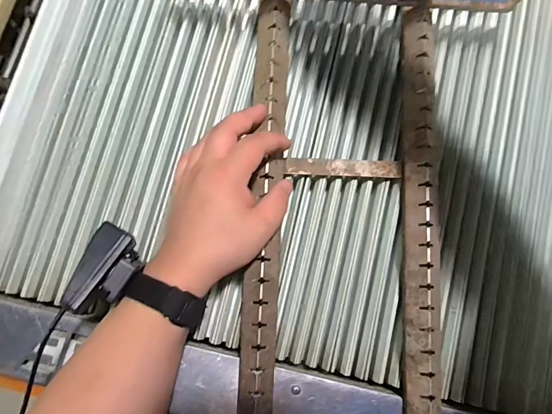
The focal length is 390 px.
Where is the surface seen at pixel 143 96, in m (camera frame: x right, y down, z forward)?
(-0.132, -0.109, 0.398)

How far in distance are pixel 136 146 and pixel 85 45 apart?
116 mm

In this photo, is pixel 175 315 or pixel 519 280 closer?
pixel 175 315

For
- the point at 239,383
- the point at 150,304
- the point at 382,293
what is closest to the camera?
the point at 150,304

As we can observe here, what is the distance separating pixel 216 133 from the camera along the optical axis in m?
0.339

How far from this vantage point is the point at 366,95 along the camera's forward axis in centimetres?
41.6

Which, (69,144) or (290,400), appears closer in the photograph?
(290,400)

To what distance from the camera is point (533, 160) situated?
40.8 cm

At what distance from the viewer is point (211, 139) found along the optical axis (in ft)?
1.106

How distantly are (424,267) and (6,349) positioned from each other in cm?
37.5

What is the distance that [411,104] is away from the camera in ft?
1.272

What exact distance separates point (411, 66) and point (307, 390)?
0.328 m

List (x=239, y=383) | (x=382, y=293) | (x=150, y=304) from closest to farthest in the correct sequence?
(x=150, y=304) < (x=239, y=383) < (x=382, y=293)

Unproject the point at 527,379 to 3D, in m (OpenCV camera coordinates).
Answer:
(0.242, 0.166, 0.361)

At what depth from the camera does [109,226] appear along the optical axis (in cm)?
30.6

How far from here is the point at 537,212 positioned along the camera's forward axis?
0.396m

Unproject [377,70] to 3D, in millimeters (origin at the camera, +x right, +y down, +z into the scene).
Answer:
(107, -143, 418)

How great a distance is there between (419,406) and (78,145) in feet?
1.293

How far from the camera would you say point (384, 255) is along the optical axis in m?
0.387

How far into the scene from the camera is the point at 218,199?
11.84 inches

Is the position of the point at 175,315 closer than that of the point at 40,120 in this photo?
Yes

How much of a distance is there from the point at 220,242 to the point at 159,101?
7.21 inches

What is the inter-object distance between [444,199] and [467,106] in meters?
0.107
